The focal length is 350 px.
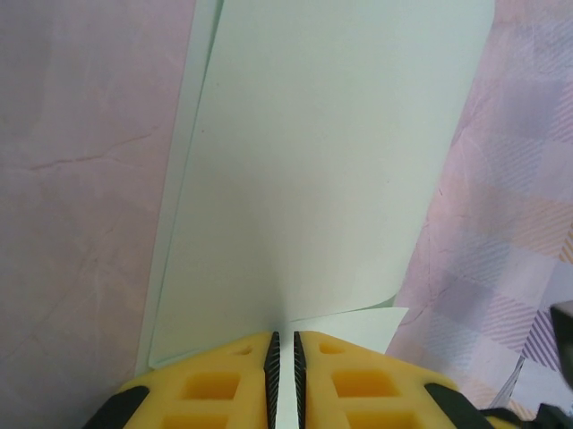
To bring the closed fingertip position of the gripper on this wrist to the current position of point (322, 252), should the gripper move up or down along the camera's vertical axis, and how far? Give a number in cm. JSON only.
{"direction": "up", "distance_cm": 2.5}

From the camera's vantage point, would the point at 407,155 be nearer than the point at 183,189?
No

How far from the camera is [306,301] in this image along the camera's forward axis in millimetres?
98

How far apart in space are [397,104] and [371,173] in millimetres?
21

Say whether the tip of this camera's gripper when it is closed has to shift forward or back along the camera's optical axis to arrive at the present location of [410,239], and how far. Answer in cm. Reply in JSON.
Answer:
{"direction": "forward", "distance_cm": 3.9}

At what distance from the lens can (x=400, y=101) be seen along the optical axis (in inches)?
3.90

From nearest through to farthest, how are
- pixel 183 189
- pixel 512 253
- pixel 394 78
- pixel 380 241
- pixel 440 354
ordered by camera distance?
pixel 183 189
pixel 394 78
pixel 380 241
pixel 440 354
pixel 512 253

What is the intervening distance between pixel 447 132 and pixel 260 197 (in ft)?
0.28

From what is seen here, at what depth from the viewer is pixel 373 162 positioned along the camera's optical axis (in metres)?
0.10

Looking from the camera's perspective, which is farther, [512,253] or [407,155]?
[512,253]

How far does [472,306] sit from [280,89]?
22.0 cm

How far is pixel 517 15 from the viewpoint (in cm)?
14.0

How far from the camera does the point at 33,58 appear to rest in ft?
0.14

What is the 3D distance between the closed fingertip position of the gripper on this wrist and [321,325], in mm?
18

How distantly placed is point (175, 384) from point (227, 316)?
0.063ft

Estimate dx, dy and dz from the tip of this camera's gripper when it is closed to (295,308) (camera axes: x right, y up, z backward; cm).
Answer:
(0.3, 1.0, -0.3)

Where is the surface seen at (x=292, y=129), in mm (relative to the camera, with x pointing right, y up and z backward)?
(2, 19, -75)

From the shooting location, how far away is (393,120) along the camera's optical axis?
0.10 meters

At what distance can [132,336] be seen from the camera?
64 mm

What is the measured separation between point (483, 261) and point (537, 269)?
0.23 meters

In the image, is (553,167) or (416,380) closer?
(416,380)

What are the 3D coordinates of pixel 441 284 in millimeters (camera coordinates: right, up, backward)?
(80, -35, -175)

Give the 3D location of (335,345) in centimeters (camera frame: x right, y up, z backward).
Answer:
(1.2, -2.9, -7.9)

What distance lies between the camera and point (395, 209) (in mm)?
116

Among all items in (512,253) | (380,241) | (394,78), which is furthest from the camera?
(512,253)

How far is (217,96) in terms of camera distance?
6.1cm

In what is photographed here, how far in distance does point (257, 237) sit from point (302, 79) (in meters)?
0.04
